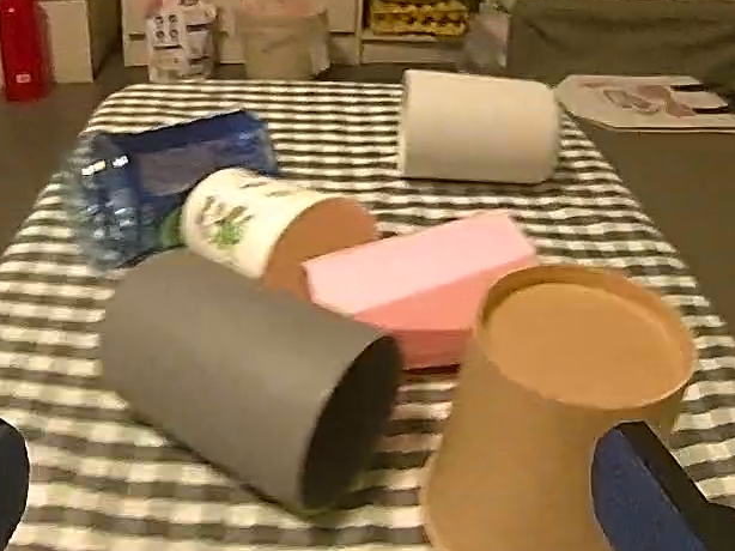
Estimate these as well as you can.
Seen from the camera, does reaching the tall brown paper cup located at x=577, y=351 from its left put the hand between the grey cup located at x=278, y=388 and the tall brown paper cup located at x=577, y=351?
yes
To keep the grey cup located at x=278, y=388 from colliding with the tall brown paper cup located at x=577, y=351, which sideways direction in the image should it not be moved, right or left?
right
